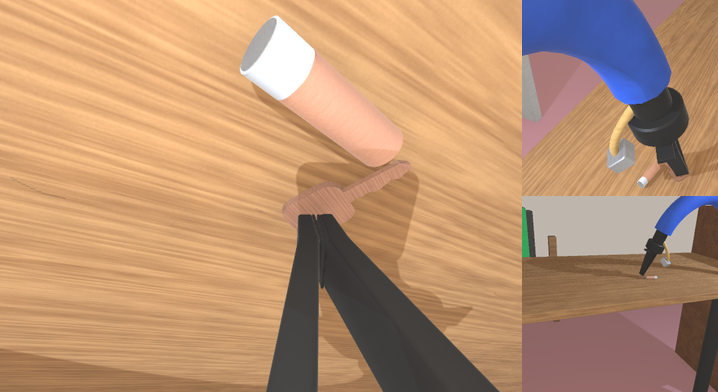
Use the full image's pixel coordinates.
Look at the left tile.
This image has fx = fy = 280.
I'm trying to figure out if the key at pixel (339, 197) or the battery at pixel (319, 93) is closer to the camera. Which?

The battery.

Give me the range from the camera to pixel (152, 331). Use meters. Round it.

Approximately 0.19 m.

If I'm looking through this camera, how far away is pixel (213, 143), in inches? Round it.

Approximately 4 in.

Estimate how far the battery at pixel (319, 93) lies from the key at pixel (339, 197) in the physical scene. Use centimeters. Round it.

Approximately 5 cm.

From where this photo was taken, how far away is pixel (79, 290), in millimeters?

Approximately 141 mm.

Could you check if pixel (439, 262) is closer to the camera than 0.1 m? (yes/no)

No.

